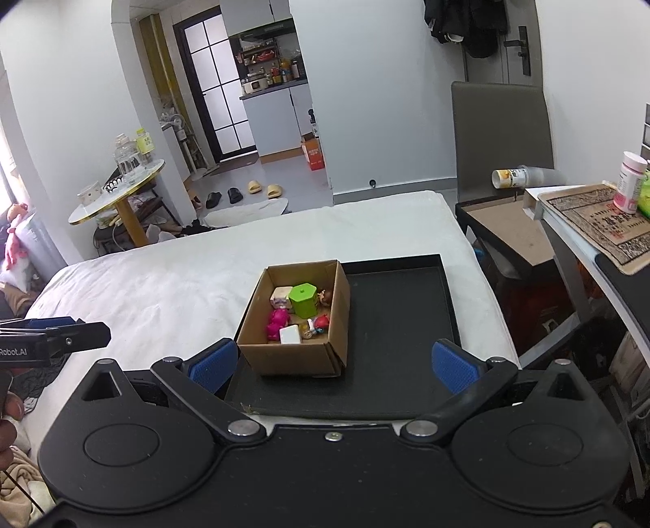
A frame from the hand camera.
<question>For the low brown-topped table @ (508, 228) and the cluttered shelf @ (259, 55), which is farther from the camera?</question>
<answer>the cluttered shelf</answer>
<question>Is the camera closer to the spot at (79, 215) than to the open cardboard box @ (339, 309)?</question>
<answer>no</answer>
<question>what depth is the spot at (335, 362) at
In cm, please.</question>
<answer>43.0 cm</answer>
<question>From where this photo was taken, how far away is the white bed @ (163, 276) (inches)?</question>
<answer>32.4 in</answer>
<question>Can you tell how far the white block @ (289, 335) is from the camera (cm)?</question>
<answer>50.5 cm</answer>
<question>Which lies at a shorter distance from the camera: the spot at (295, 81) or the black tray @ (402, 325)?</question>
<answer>the black tray @ (402, 325)</answer>
